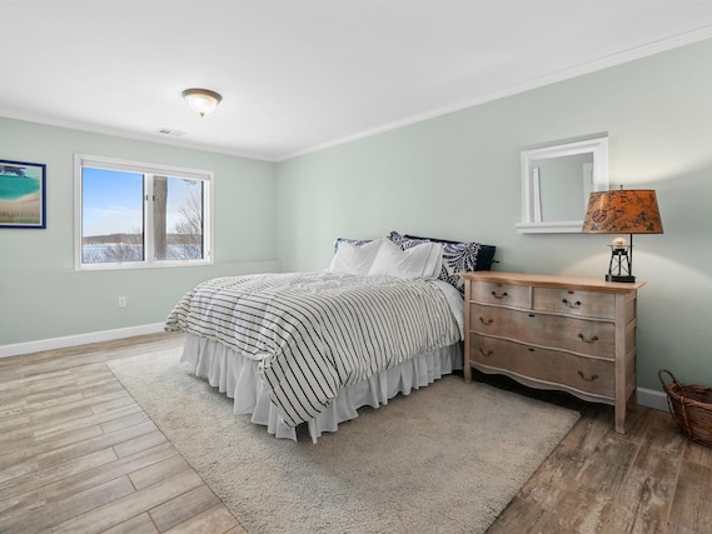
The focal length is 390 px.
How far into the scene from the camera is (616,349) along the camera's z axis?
215 centimetres

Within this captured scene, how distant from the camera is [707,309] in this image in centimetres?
229

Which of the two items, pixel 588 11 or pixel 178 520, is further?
pixel 588 11

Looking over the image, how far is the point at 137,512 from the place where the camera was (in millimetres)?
1583

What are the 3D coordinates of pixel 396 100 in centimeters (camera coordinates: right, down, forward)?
(36, -150, 350)

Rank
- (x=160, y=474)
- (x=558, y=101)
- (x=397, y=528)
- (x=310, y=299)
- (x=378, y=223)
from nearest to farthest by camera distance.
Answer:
(x=397, y=528) < (x=160, y=474) < (x=310, y=299) < (x=558, y=101) < (x=378, y=223)

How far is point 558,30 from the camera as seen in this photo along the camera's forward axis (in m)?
2.33

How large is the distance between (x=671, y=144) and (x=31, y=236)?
544 centimetres

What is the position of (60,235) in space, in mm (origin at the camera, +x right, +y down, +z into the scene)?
(-3050, -323, 4092)

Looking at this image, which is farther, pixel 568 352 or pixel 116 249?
pixel 116 249

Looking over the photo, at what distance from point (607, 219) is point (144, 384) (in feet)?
11.0

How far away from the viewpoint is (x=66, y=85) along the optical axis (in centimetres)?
315

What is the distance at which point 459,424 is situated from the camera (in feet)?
7.37

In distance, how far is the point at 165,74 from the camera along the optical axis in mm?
2926

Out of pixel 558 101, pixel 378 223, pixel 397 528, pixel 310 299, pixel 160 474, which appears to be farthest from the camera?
pixel 378 223

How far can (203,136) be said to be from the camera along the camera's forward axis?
15.3 feet

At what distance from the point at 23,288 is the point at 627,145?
17.4 ft

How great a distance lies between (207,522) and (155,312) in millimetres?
3691

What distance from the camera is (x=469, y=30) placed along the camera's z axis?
2.34m

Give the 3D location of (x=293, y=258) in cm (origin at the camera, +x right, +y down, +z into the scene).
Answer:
(-90, -13, 562)

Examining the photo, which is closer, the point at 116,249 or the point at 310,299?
the point at 310,299

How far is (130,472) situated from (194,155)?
408 cm

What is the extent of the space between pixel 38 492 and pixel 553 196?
3491 millimetres
